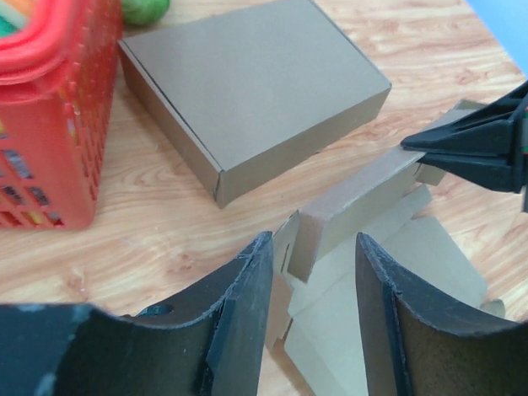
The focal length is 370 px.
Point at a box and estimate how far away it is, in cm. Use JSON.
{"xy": [254, 83], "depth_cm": 39.4}
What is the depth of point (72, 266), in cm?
31.7
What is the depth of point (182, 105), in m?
0.354
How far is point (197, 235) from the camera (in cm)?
36.4
